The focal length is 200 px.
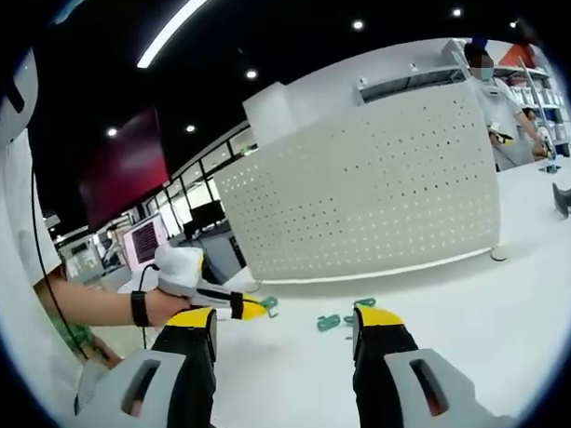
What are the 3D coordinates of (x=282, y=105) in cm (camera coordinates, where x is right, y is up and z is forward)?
(-3.9, 157.8, 255.6)

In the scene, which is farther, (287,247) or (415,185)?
(287,247)

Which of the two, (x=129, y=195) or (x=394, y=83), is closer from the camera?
(x=129, y=195)

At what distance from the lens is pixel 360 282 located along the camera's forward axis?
42.1 cm

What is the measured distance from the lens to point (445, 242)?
1.054 feet

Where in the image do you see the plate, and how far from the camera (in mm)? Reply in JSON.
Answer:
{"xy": [374, 192], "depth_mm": 373}

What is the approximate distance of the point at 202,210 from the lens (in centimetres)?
288.6

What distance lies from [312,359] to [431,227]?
1.133ft

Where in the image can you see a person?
(494, 99)

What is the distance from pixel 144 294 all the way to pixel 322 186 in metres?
0.402

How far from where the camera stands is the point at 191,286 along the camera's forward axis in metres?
0.249

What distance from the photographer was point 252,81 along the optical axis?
9.190 ft

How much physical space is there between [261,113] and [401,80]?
81.22 inches

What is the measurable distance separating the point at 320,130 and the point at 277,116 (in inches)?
101.48

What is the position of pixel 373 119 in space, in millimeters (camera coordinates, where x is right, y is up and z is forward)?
(172, 187, 330)

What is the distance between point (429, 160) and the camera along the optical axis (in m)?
0.300

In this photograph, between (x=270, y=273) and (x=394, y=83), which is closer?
(x=270, y=273)

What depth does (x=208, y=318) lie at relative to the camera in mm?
89

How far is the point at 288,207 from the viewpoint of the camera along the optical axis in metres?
0.476
